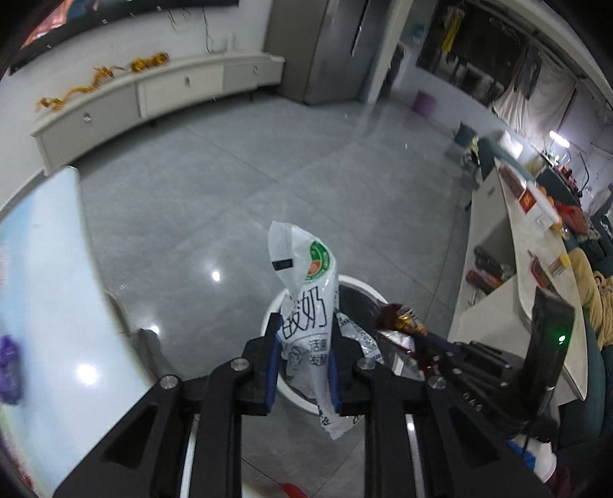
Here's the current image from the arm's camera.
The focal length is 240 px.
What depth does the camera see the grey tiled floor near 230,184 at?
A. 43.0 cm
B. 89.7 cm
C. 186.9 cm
B

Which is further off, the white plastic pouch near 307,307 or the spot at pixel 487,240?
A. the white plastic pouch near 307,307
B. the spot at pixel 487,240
B

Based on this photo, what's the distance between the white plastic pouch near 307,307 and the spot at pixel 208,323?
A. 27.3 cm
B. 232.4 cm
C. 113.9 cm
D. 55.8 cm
D

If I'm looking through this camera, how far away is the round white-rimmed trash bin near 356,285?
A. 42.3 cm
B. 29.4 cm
A

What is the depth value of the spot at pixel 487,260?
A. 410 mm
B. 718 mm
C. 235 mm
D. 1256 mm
B

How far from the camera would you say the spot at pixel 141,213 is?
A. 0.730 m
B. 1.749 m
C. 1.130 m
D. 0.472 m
A

